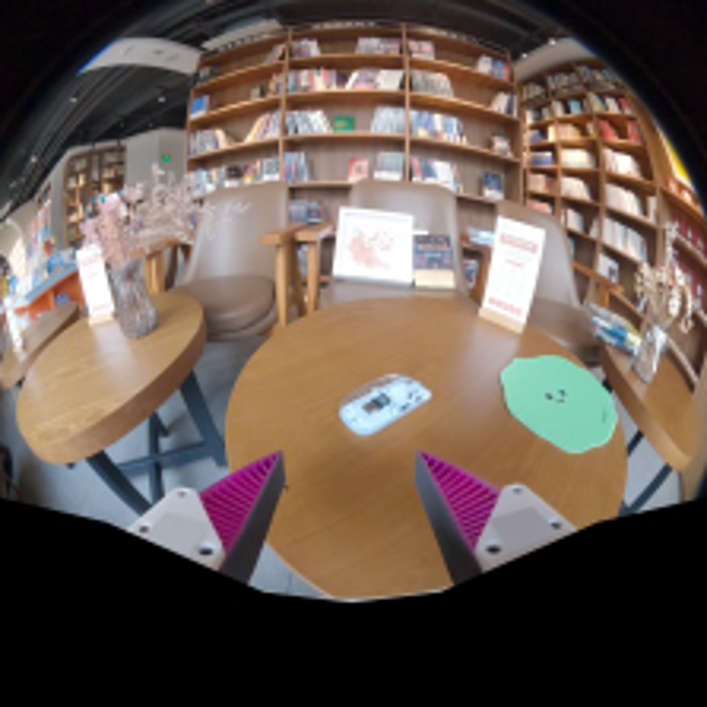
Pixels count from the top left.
range to point <534, 524> = 7 centimeters
range to point <198, 277> = 108 centimeters
range to point <486, 169> = 168 centimeters
range to point <442, 372> = 38 centimeters
